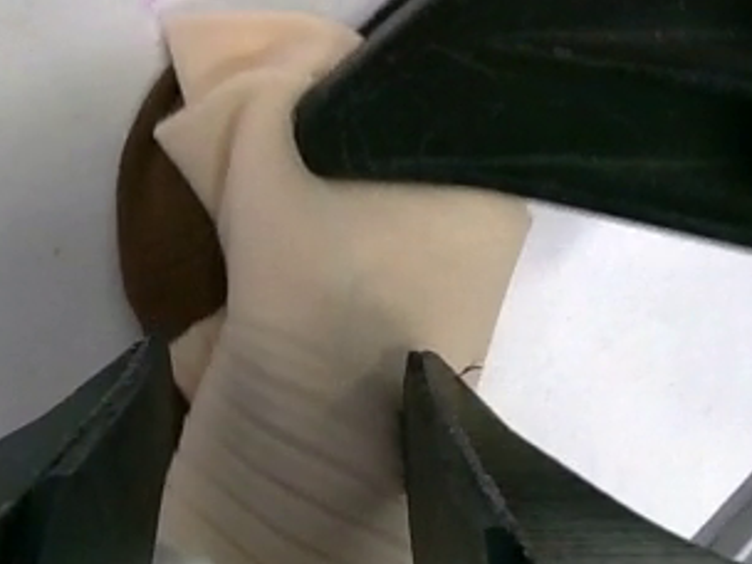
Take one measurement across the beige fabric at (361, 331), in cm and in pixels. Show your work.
Physical span ≈ 5.3 cm
Opposite edges: (189, 331), (491, 331)
Span in the image = 491 − 189 = 302 px
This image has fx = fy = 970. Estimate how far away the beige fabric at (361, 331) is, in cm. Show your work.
Depth = focal length × physical span / span in the image = 970 × 5.3 / 302 = 17.0 cm
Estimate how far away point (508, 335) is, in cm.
22.3
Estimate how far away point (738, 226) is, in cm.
13.6
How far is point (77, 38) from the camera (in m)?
0.16
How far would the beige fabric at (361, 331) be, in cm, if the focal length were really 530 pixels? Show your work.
Depth = focal length × physical span / span in the image = 530 × 5.3 / 302 = 9.3 cm
